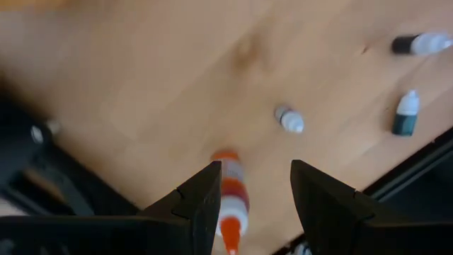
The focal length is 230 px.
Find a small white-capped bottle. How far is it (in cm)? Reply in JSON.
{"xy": [288, 119], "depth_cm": 21.7}
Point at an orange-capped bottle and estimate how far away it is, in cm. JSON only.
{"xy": [228, 200], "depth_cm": 17.4}
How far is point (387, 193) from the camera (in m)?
0.284
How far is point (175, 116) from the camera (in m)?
0.230
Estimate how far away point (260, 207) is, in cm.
27.6
